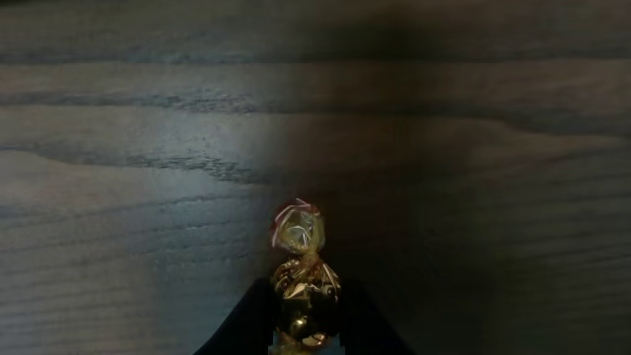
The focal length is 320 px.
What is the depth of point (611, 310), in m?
0.10
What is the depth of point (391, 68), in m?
0.09
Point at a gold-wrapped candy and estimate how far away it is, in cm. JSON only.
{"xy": [306, 281], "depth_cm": 8.8}
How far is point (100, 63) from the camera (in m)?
0.09
